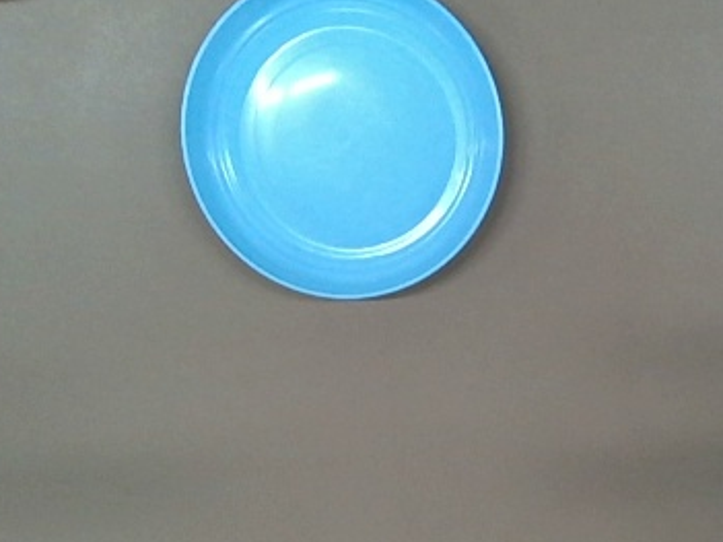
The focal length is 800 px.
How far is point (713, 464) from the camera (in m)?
0.562
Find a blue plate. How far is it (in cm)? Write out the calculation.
Location: (342, 134)
Edge pixels: (180, 132), (503, 132)
Size in the image = 503 - 180 = 323 px
Actual size ~ 20.0 cm
Depth = focal length * actual size / size in the image = 800 * 20.0 / 323 = 49.5 cm
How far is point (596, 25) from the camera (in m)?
0.494
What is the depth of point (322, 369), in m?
0.548
